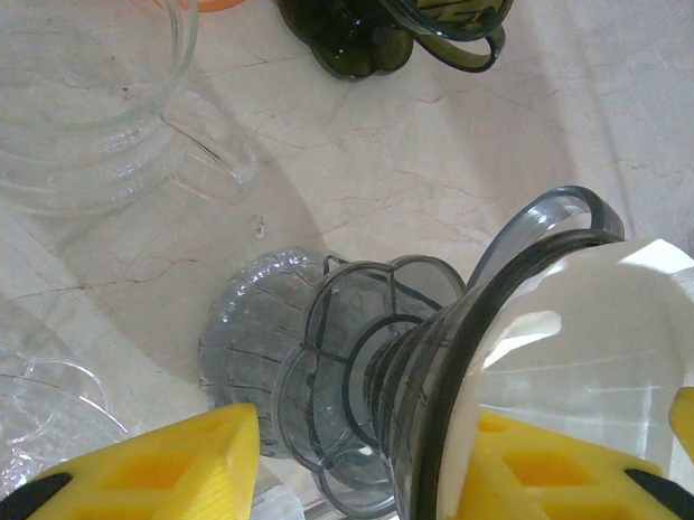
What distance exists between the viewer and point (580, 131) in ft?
1.299

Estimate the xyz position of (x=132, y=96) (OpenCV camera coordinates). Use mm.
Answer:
(-101, -77, 204)

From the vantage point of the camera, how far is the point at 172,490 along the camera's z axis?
0.059 meters

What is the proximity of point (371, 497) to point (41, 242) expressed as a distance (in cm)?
17.1

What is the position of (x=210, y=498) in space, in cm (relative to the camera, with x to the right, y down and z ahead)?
(-2.0, 3.4, 6.3)

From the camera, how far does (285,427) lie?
0.507ft

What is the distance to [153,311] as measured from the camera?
0.688 feet

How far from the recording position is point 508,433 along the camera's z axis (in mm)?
75

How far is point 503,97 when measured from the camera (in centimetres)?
34.0

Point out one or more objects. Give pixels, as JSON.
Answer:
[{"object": "clear glass pitcher", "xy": [92, 114]}]

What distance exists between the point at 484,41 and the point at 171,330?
0.297m

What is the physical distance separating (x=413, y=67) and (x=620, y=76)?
0.883 feet

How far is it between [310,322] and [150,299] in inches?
3.86

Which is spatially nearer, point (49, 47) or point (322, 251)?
point (49, 47)

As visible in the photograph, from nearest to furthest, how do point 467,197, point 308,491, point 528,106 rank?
point 308,491 → point 467,197 → point 528,106

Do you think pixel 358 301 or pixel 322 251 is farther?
pixel 322 251

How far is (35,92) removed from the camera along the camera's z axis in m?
0.184

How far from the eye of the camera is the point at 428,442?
66 mm
